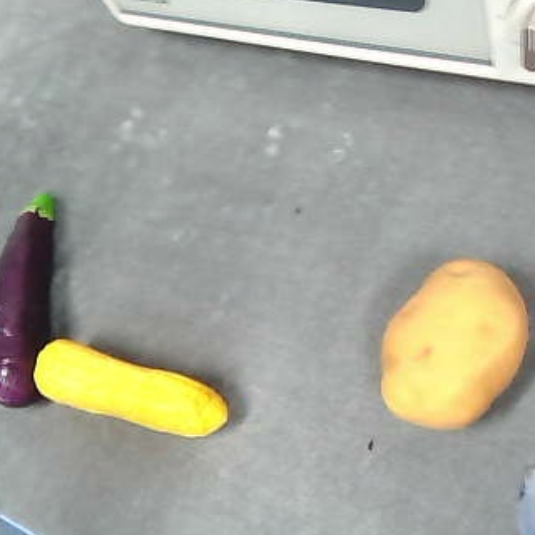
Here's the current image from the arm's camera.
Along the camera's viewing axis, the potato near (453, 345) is 0.362 metres out.
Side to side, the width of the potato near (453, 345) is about 0.086 metres.
